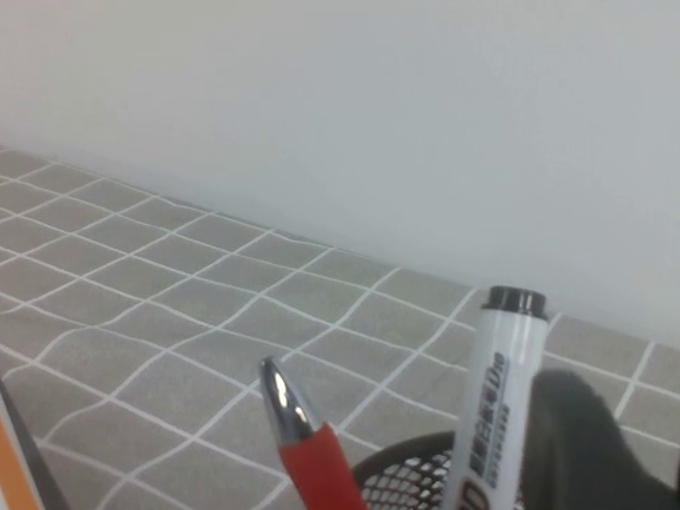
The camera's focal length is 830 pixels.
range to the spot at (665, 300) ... 17.8 inches
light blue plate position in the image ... Can't see any light blue plate
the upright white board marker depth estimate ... 7.1 inches
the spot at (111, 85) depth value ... 22.9 inches
